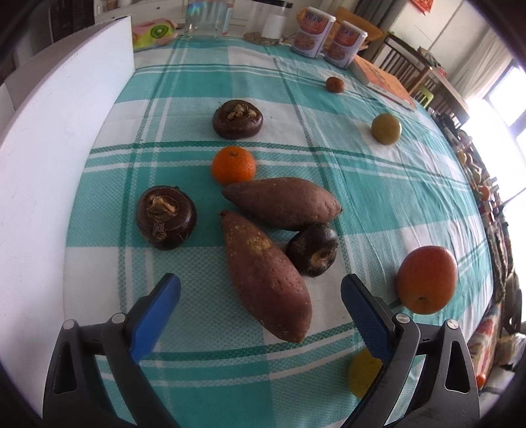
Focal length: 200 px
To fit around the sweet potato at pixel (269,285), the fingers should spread 3.7 cm.
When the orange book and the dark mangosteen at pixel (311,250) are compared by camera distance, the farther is the orange book.
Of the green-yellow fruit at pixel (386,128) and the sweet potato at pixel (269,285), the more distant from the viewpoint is the green-yellow fruit.
